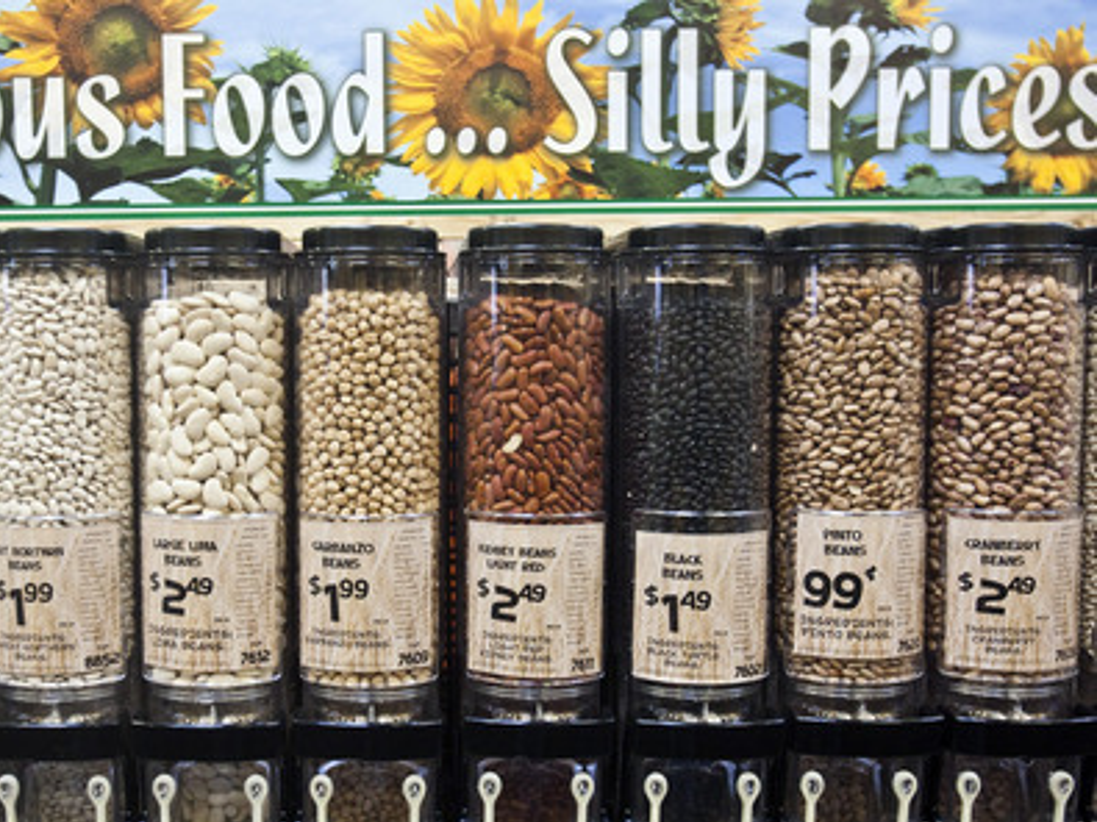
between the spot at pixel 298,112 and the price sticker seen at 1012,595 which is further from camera spot at pixel 298,112
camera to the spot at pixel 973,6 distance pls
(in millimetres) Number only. 1851
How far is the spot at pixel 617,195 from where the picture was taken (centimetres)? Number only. 186.2
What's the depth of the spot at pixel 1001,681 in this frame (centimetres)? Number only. 153.2
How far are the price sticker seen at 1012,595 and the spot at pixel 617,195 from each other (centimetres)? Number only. 57.2
